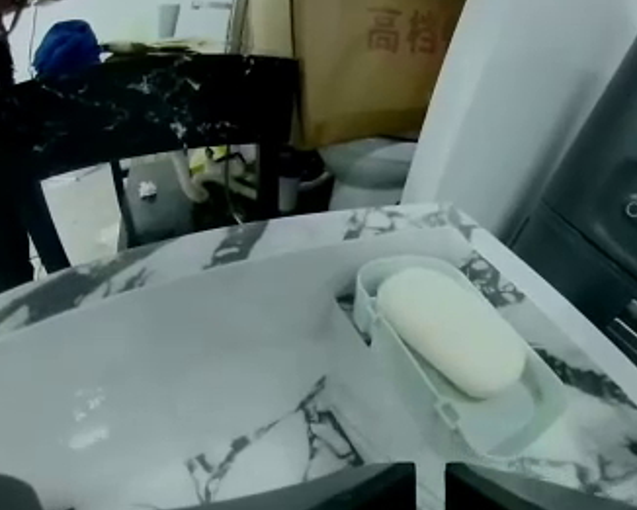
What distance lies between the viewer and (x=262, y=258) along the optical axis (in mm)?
142

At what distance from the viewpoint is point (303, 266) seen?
15.5 cm

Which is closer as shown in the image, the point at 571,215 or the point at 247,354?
the point at 247,354

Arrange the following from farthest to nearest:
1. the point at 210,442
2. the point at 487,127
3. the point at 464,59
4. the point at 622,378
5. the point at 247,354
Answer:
the point at 487,127 → the point at 464,59 → the point at 210,442 → the point at 247,354 → the point at 622,378

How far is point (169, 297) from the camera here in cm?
13.0

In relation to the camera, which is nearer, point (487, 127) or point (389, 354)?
point (389, 354)

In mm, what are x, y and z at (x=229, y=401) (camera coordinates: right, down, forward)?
(-67, 97, 200)

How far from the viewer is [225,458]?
0.697ft

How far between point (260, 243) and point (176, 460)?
0.191 meters

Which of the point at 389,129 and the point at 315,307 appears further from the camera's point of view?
the point at 389,129

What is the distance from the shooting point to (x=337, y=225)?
0.167 metres

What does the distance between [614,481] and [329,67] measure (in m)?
0.662

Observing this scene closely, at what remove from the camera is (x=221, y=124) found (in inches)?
20.61

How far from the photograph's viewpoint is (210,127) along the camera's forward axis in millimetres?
519

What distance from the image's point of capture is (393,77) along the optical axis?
0.571 meters

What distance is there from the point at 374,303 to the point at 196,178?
107.8cm

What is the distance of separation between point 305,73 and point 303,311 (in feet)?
1.656

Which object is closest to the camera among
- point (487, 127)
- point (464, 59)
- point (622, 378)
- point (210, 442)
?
point (622, 378)

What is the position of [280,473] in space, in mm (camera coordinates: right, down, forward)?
(-42, 165, 204)

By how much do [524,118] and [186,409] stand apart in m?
0.672

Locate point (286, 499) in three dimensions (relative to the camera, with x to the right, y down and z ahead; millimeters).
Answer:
(-13, 61, 64)

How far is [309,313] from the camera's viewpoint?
0.579ft

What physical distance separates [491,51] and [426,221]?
396 millimetres
